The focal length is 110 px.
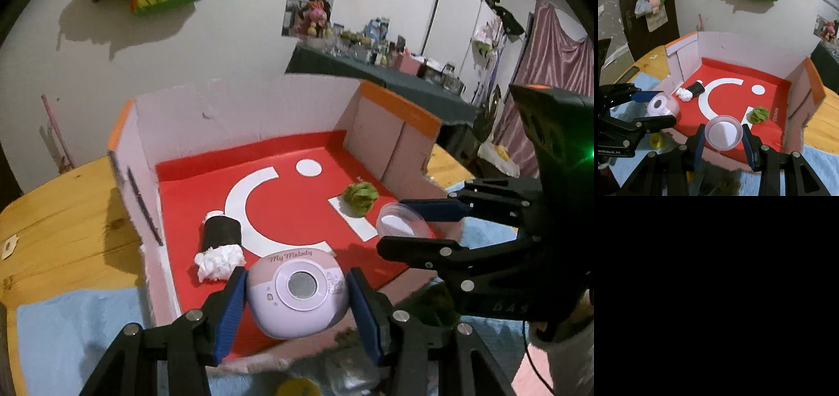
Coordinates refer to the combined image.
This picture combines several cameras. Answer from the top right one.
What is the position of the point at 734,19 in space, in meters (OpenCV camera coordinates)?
(0.152, -0.822, 0.869)

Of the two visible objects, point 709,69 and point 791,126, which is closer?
point 791,126

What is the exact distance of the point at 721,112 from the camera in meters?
0.194

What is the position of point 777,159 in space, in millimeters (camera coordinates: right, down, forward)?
(42, 43, 57)

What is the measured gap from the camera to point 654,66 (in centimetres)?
35.8

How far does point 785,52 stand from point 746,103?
0.432 ft

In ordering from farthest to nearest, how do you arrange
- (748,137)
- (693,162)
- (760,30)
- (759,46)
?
1. (760,30)
2. (759,46)
3. (748,137)
4. (693,162)

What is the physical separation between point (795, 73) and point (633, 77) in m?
0.527

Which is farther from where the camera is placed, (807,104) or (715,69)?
(715,69)

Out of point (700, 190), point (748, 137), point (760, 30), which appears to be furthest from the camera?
point (760, 30)

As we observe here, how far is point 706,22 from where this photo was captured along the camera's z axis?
40.65 inches

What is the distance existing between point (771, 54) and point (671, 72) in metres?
0.216

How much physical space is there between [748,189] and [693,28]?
1.547 m

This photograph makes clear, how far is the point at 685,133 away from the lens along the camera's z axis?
0.554 feet

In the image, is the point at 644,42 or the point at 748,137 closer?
the point at 748,137

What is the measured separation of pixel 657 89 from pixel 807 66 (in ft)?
0.984

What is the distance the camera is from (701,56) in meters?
0.276

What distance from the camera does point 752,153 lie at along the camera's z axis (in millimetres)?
69

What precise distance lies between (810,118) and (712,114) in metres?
0.163

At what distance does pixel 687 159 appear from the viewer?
65 millimetres

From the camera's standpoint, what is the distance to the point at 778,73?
200mm

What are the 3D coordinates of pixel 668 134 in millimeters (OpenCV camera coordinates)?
(-76, 53, 141)

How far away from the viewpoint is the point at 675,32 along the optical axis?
125.1 centimetres
